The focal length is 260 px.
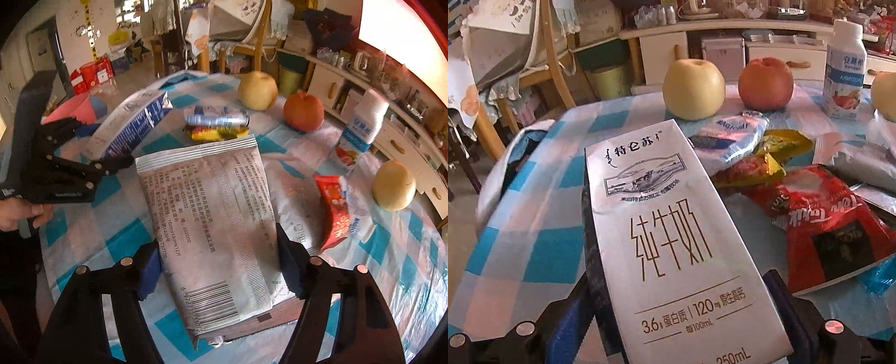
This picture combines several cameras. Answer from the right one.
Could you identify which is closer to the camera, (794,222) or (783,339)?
(783,339)

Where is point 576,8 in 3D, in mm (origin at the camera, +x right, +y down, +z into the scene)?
(-538, -988, 1161)

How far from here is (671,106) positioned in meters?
0.316

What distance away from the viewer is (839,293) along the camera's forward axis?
13.7 cm

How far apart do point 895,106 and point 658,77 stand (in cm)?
125.2

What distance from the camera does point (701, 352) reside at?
0.070m

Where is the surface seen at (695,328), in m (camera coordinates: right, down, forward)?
(0.007, 0.047, 0.075)

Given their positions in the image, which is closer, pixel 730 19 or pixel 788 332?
pixel 788 332

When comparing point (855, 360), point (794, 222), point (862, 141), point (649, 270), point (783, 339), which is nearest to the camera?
point (855, 360)

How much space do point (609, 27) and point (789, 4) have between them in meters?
1.057

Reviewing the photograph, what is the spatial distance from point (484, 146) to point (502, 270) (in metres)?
1.291

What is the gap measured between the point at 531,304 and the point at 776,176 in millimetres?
209

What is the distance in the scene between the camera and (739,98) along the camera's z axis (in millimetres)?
366

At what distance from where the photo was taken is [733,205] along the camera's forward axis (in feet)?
0.697

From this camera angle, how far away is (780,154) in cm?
19.9

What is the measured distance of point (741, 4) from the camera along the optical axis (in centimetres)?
109.6

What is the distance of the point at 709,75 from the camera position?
11.59 inches

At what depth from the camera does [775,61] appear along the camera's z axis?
30.5 cm

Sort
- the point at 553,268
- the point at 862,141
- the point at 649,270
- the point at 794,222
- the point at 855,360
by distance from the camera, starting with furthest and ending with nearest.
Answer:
the point at 862,141, the point at 553,268, the point at 794,222, the point at 649,270, the point at 855,360

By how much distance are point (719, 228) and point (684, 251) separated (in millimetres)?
16

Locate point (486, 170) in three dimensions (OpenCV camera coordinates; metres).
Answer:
(-1.117, -0.095, 1.289)

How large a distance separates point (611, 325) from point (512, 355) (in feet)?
0.122

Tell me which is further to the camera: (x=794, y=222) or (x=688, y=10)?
(x=688, y=10)
